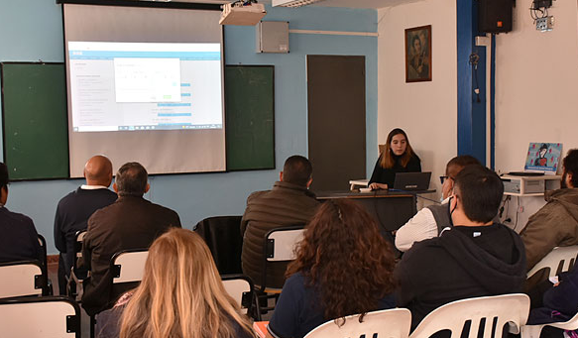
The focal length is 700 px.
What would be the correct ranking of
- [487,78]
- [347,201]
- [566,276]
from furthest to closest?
[487,78], [566,276], [347,201]

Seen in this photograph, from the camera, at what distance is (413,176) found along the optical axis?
616 cm

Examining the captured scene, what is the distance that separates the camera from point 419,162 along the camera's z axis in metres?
7.02

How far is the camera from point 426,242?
261 cm

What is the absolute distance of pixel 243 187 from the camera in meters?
7.88

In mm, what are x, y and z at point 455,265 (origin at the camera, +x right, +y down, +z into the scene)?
(617, 356, 2572)

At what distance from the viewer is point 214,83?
24.8 feet

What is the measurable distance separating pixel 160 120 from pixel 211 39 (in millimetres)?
1047

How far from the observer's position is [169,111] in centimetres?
741

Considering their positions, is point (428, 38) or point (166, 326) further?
point (428, 38)

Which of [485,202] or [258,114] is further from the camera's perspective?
[258,114]

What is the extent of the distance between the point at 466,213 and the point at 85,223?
2.71 m

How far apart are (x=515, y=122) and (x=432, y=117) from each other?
101 cm

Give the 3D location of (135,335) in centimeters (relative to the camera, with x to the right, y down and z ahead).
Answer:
(-42, 46, 191)

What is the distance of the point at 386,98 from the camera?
827 cm

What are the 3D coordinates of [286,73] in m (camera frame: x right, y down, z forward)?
(-0.03, -1.09, 7.98)

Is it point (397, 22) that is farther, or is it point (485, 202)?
point (397, 22)

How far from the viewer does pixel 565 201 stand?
3.51 meters

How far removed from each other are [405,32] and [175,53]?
2570 millimetres

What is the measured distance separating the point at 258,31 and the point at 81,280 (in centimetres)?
421

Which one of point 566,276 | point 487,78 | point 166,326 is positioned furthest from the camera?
point 487,78

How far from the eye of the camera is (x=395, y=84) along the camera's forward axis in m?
8.08

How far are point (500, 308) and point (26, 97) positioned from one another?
5.62 meters
